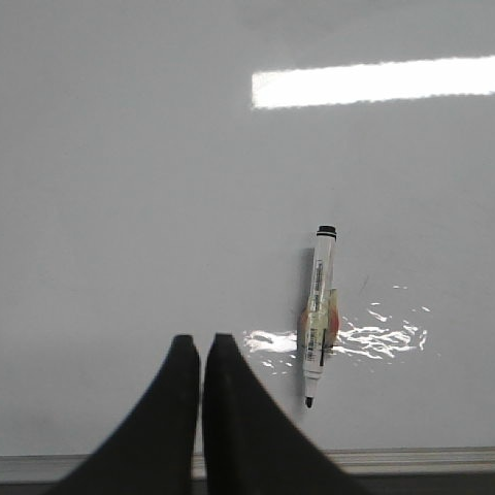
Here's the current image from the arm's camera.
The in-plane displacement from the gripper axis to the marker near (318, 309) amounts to 9.1 centimetres right and 12.2 centimetres down.
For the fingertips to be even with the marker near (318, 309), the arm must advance 24.0 centimetres.
